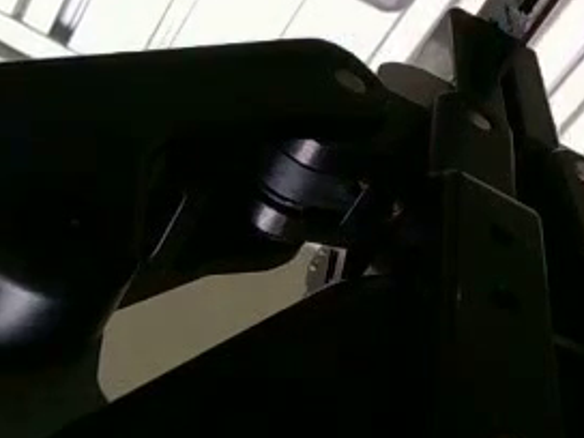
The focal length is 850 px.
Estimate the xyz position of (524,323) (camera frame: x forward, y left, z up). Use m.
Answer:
(0.079, -0.022, -0.010)

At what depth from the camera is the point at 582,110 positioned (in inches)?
14.56

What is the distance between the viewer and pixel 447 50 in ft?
0.450

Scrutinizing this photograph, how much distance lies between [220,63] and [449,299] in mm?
41

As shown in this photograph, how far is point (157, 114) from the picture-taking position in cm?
9.0

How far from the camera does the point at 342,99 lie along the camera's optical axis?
0.339 feet

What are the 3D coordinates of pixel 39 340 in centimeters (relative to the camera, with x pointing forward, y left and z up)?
(7.4, 2.0, -0.9)

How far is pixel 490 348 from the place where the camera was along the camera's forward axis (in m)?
0.074

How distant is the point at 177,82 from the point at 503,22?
0.077 meters

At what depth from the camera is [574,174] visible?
11.6cm

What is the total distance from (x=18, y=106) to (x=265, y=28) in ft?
0.976

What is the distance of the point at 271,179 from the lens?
103 mm

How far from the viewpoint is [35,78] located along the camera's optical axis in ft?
0.288

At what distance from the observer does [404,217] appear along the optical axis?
0.337 feet

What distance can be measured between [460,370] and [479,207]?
0.026 metres

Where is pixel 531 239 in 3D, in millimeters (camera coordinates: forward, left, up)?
(91, -26, -2)

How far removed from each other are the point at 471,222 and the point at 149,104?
0.117 feet

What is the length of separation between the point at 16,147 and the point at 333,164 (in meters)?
0.037
